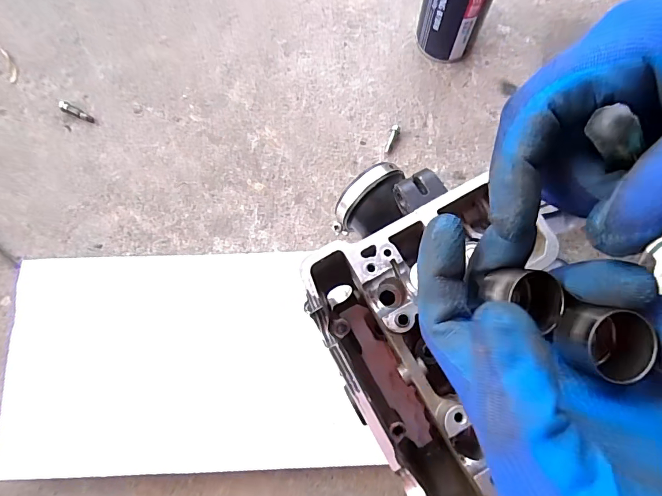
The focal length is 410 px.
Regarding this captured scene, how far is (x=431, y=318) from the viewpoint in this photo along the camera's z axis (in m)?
0.17

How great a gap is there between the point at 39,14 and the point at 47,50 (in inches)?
1.63

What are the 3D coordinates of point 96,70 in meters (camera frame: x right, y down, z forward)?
(-0.232, -0.176, 0.406)

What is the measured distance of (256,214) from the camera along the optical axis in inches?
14.90

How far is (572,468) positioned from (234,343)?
0.28 metres

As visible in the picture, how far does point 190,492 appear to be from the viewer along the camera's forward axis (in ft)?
1.06

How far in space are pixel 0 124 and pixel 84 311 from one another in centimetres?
20.9

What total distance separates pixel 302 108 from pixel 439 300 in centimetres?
28.8

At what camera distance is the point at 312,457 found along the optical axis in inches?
12.55

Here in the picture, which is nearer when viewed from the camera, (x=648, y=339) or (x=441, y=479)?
(x=648, y=339)

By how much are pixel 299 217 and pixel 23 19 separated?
1.139 ft

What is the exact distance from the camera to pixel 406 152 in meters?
0.39

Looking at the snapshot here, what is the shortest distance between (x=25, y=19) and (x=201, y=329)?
14.37 inches

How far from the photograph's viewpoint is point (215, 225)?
376mm

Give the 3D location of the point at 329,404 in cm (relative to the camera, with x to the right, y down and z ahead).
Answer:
(-0.1, 12.6, 32.9)

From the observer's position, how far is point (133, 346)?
340 mm

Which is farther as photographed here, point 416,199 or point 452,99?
point 452,99

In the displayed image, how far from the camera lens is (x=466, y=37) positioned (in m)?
0.38

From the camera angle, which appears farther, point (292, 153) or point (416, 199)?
point (292, 153)

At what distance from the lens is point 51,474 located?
0.30 m

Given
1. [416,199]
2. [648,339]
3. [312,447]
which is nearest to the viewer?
[648,339]

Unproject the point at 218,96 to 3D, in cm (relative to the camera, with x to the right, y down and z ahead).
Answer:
(-11.1, -14.9, 40.3)

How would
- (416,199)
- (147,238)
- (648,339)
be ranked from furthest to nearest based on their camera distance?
(147,238)
(416,199)
(648,339)
